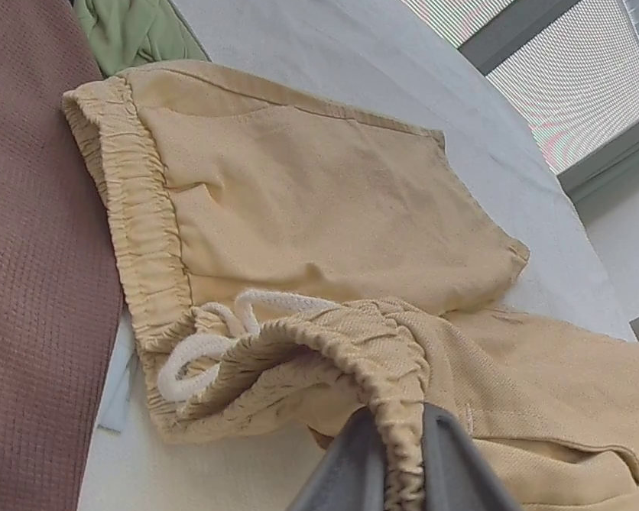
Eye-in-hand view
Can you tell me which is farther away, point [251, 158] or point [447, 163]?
The farther one is point [447, 163].

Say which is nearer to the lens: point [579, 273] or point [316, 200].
Point [316, 200], by the look of it.

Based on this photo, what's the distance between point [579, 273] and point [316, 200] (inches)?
They're about 30.3 inches apart.

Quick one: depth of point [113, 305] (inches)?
Maybe 6.3 inches.

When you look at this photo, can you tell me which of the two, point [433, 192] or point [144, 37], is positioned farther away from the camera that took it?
Point [433, 192] is the farther one.

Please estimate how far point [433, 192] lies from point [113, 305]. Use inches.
Around 13.8 inches, point to point.

